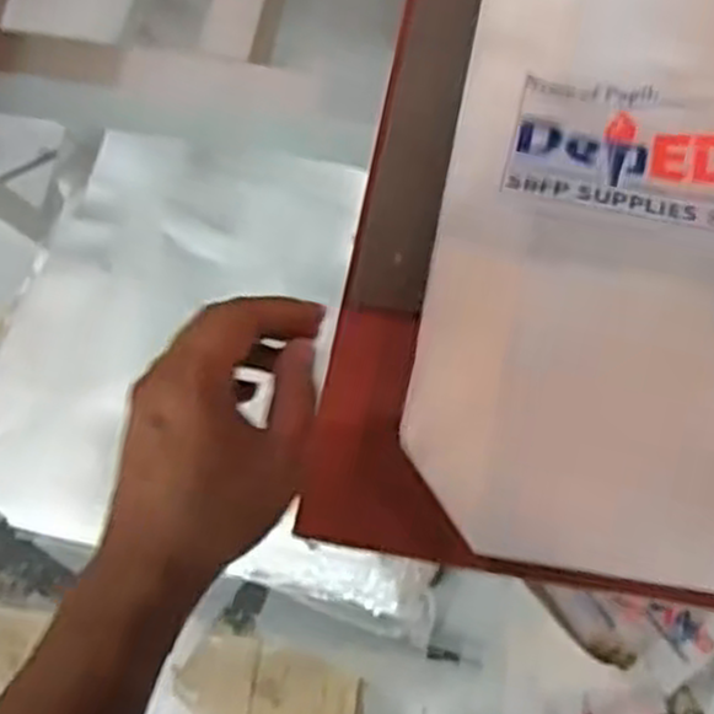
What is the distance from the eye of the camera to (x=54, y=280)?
1.02m

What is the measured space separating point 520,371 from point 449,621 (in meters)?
0.88

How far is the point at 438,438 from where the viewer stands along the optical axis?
0.50 m

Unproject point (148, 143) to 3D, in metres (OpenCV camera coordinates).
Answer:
(-0.207, -0.221, 0.999)

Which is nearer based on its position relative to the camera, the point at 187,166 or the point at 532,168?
the point at 532,168

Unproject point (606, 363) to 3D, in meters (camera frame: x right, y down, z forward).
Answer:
(0.138, 0.003, 0.492)

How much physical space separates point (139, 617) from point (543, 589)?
1.792ft

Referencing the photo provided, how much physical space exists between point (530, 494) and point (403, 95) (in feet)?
0.84

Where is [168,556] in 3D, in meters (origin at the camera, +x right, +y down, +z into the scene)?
(-0.074, 0.081, 0.398)

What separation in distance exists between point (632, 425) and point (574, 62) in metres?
0.22

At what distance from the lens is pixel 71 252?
1.01m

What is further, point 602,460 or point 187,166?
point 187,166

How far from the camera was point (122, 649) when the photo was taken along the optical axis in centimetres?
39.4

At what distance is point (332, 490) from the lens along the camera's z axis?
1.768ft

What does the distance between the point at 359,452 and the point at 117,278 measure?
0.53 m

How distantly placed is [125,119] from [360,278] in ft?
1.78

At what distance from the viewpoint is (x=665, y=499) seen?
0.48m

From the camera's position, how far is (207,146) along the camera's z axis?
0.99m

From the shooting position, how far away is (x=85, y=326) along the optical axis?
39.41 inches

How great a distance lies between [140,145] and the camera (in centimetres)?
100.1
